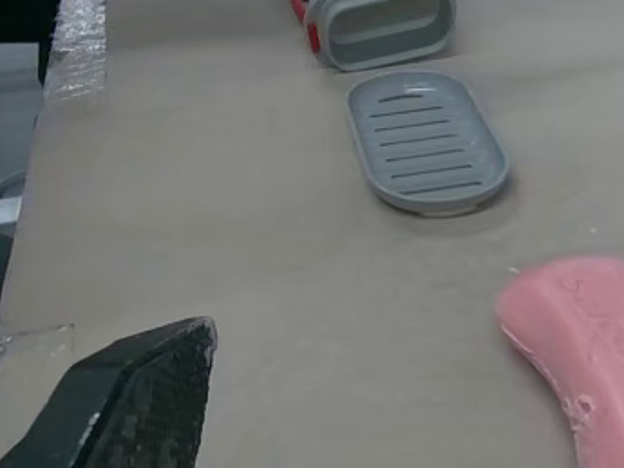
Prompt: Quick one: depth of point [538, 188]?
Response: approx. 26.3 centimetres

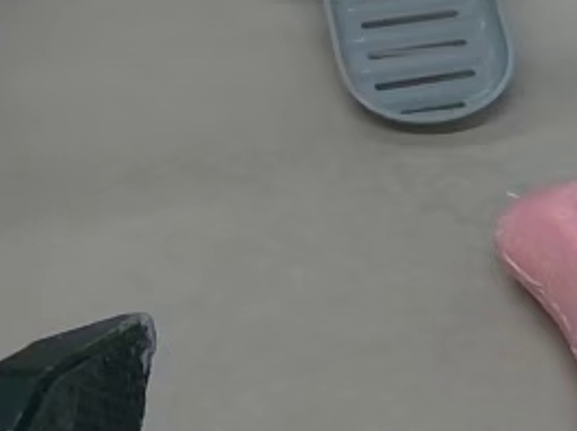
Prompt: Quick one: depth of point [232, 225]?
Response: approx. 23.0 centimetres

